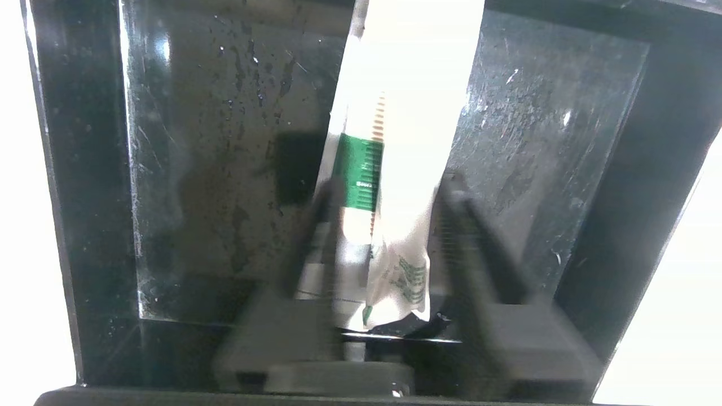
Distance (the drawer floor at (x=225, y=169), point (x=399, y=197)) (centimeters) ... 7
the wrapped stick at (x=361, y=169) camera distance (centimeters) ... 13
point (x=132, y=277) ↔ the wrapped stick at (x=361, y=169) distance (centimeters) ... 11
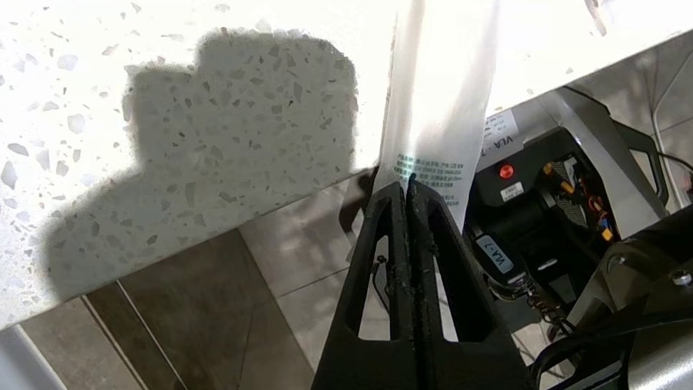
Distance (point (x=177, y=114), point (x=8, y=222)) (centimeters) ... 6
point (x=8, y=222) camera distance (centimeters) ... 15
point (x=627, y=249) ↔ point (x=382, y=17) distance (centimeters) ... 30
